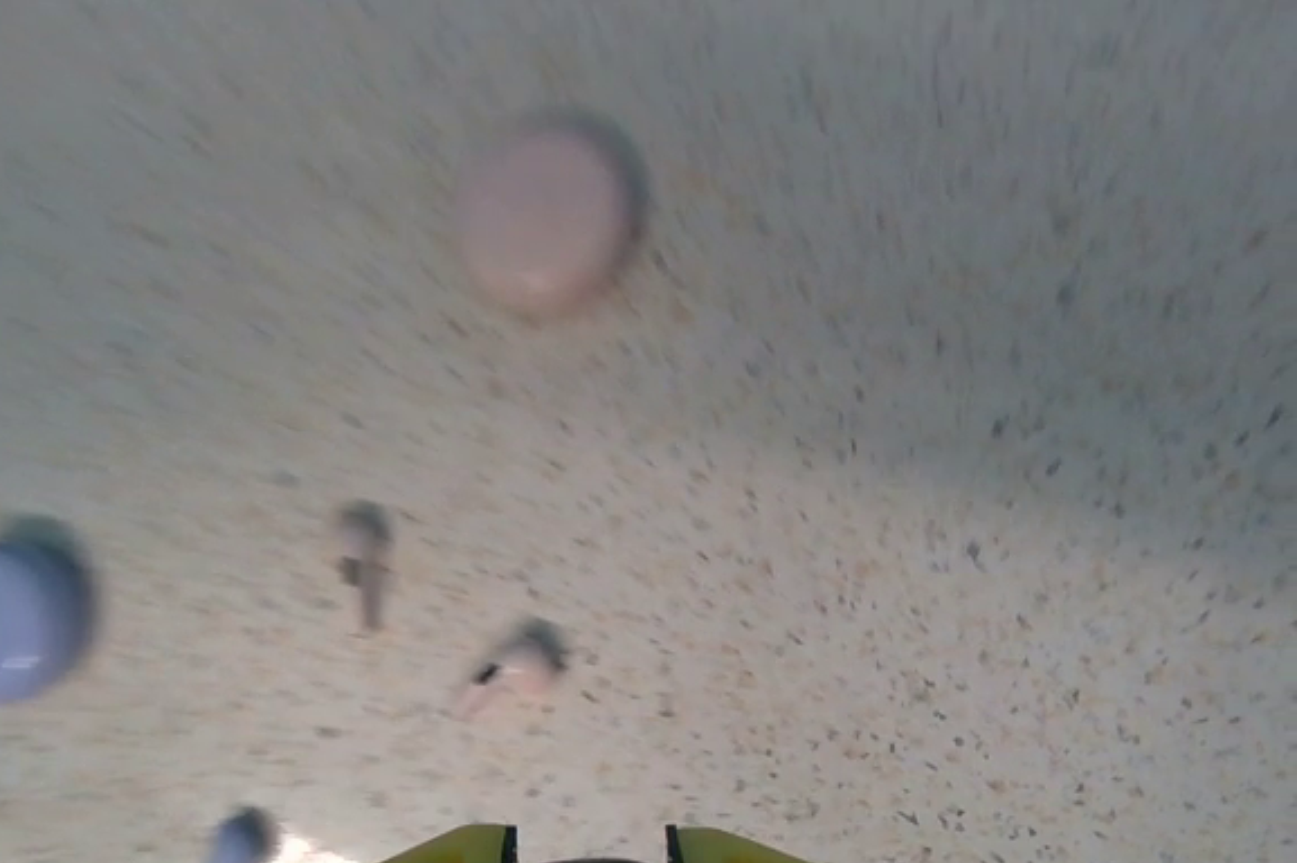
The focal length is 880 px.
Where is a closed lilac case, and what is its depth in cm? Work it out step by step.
Location: (7, 619)
Edges: (8, 542), (8, 702)
Size in pixels = 702 - 542 = 160 px
Physical size ~ 4.8 cm
Depth = focal length * physical size / size in pixels = 880 * 4.8 / 160 = 26.4 cm
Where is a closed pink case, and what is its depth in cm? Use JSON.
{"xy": [547, 219], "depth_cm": 22.6}
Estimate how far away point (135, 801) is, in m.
0.264
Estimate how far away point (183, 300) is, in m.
0.269
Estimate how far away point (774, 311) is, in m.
0.232
